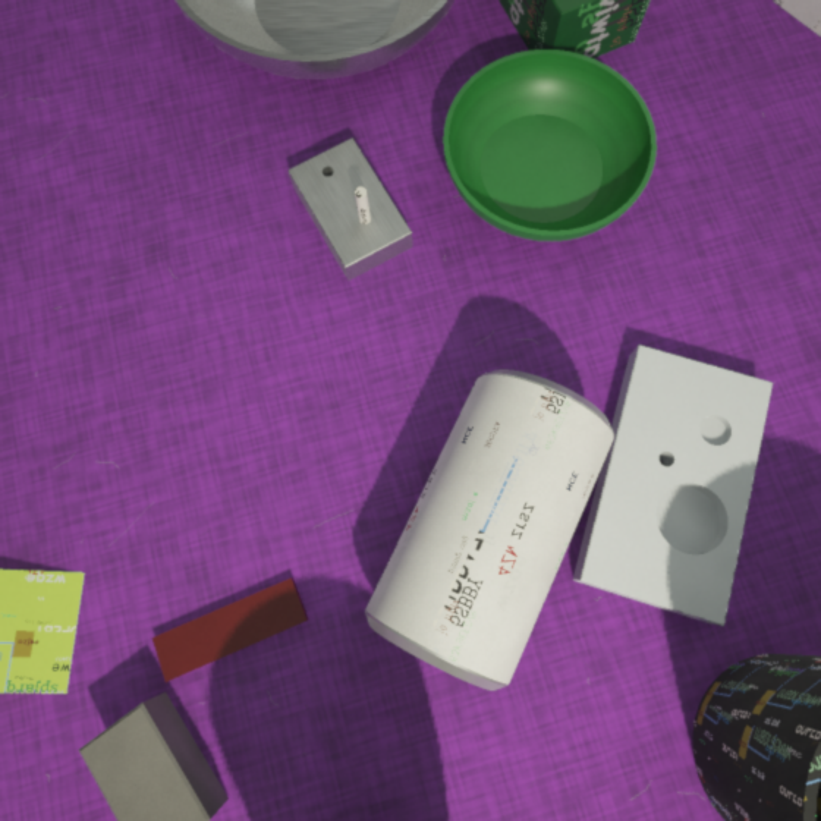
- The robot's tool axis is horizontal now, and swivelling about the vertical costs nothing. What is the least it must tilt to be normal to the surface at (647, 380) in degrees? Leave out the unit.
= 90
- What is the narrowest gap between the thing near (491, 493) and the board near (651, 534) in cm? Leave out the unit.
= 0.9
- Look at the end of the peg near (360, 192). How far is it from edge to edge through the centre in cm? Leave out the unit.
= 0.6
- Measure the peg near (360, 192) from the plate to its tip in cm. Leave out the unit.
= 2.5
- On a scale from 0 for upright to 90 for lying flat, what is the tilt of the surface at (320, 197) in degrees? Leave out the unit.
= 90
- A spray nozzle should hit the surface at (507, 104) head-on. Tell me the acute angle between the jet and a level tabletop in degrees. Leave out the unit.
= 53
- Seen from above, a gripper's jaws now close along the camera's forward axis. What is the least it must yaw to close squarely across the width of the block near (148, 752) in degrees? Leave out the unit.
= 54
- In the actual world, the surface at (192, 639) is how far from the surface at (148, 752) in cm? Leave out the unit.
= 4.9
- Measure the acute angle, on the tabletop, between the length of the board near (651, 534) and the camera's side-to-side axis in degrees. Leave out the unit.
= 73
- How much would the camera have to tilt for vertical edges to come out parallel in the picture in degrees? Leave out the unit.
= 76
